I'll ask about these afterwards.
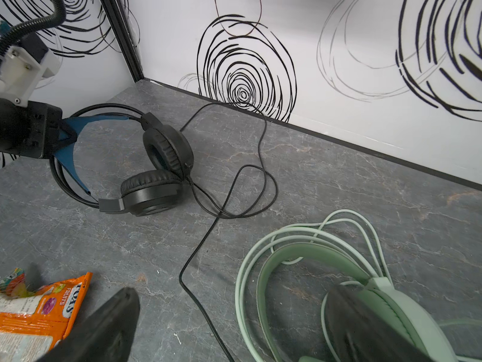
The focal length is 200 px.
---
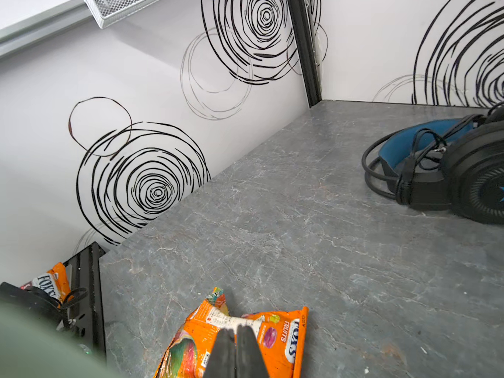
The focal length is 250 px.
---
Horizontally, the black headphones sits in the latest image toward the right.
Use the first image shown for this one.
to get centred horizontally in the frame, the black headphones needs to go right.
